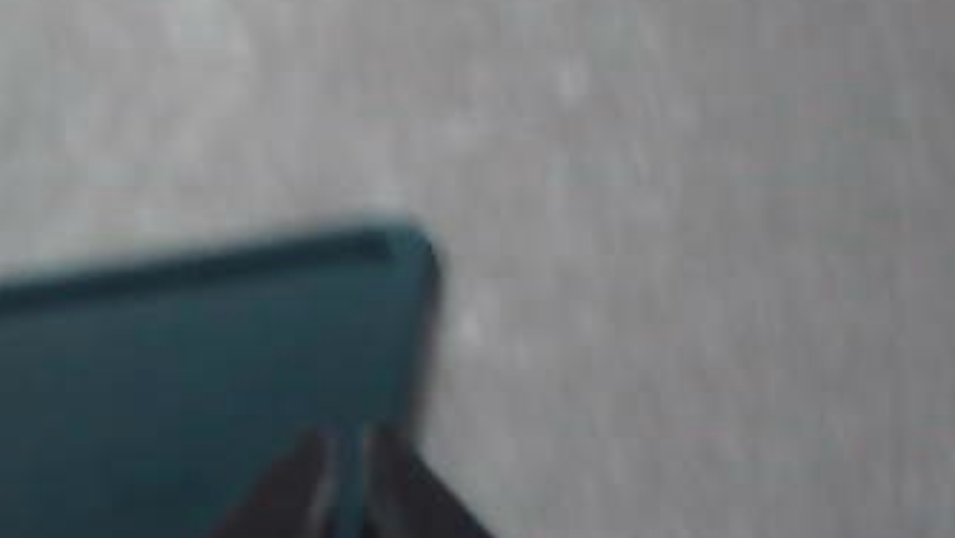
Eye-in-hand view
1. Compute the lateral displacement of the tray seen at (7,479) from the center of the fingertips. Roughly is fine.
Left by 95 millimeters.
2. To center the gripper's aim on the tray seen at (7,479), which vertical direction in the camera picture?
Down.
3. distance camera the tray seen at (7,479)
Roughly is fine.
368 millimeters.
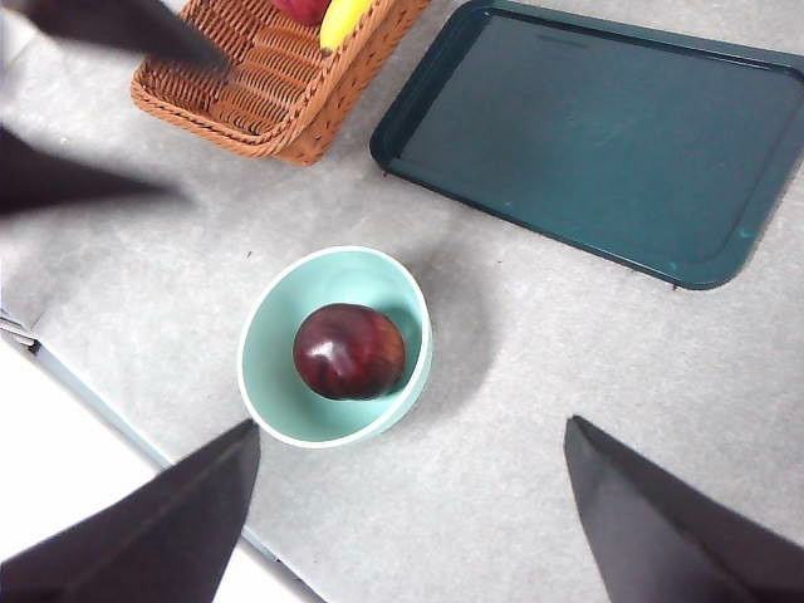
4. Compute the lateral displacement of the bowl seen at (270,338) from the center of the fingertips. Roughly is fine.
Left by 87 millimeters.
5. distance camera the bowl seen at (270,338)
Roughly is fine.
348 millimeters.
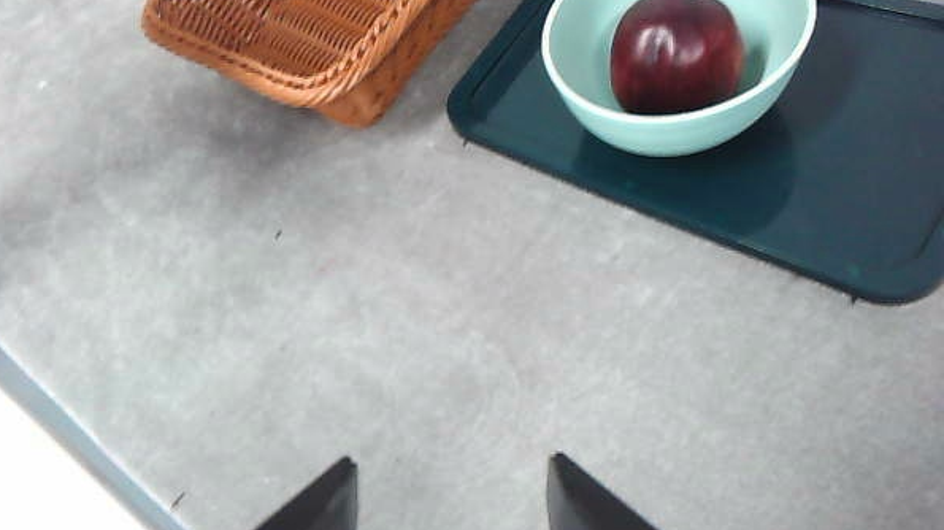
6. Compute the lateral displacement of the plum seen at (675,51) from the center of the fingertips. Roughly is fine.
Right by 101 millimeters.
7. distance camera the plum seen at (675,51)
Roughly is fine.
323 millimeters.
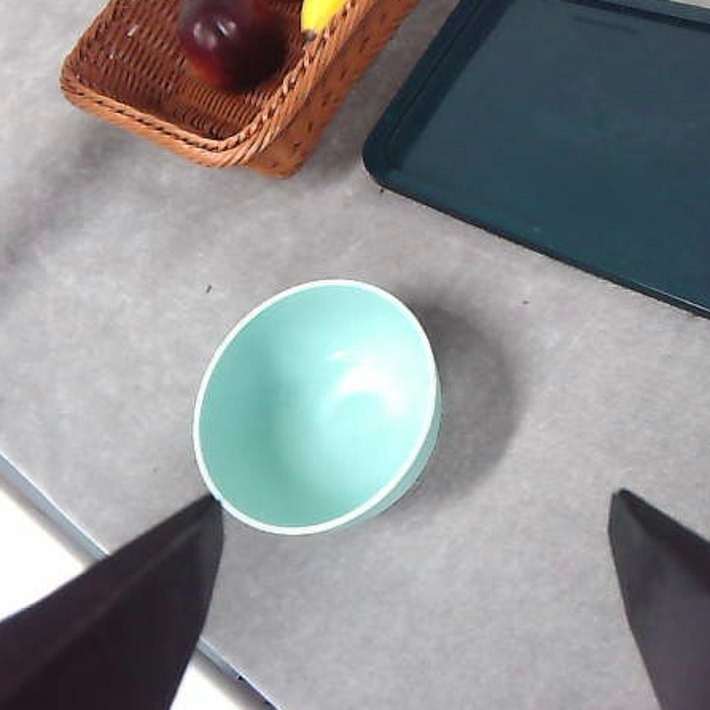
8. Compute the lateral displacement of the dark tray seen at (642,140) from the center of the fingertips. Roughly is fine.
Right by 118 millimeters.
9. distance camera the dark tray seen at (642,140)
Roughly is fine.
375 millimeters.
